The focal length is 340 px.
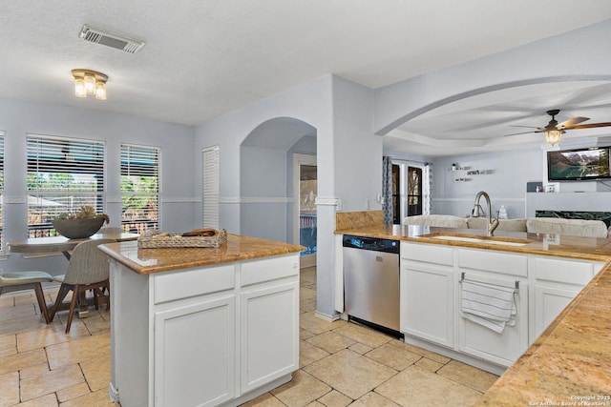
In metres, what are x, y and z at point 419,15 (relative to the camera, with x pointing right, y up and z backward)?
(0.79, 1.30, -2.36)

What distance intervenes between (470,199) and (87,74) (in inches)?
348

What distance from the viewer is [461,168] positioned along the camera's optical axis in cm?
930

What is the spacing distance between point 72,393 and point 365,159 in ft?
10.5

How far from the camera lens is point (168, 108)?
15.5ft

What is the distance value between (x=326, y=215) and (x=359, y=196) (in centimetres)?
48

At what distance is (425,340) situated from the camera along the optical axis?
2.81m

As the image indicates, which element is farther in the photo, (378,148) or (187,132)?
(187,132)

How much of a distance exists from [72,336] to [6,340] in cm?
52

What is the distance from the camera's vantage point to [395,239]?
2977 millimetres

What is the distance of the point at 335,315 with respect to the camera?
3.50m

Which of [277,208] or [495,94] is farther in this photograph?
[277,208]

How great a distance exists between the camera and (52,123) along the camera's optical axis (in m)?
4.56

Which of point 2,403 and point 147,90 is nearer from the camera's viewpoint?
point 2,403

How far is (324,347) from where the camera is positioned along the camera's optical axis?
2.85 m

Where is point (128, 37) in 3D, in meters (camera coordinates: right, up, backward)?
(-1.38, 1.29, -2.65)

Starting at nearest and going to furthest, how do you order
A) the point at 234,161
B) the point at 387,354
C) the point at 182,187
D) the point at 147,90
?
the point at 387,354, the point at 147,90, the point at 234,161, the point at 182,187

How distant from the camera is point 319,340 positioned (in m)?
2.99

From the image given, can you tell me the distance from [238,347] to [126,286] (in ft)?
2.32

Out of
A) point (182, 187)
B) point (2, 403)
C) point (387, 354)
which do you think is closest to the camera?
point (2, 403)

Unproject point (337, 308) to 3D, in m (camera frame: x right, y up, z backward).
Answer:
(0.33, -1.07, -3.48)

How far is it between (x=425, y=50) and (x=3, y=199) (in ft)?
16.9

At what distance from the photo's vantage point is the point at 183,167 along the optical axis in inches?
227
